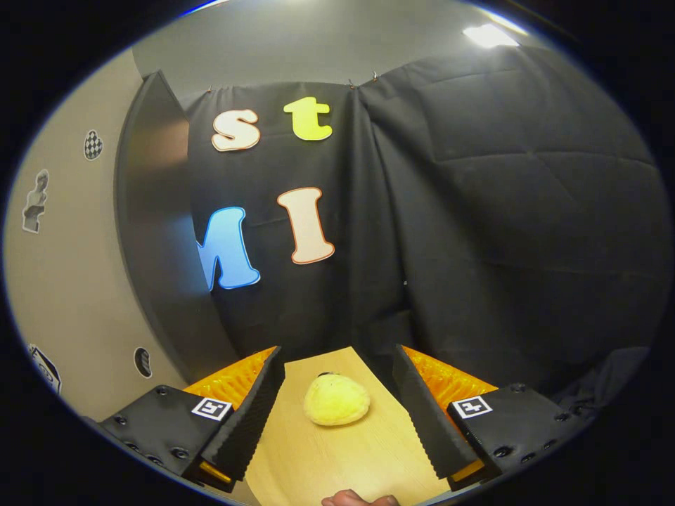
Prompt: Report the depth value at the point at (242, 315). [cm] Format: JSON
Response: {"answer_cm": 72.2}

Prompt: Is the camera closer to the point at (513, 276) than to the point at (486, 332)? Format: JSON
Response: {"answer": true}

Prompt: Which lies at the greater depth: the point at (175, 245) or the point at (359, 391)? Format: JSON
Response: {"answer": "point at (359, 391)"}

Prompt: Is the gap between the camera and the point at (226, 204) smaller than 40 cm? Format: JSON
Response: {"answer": false}

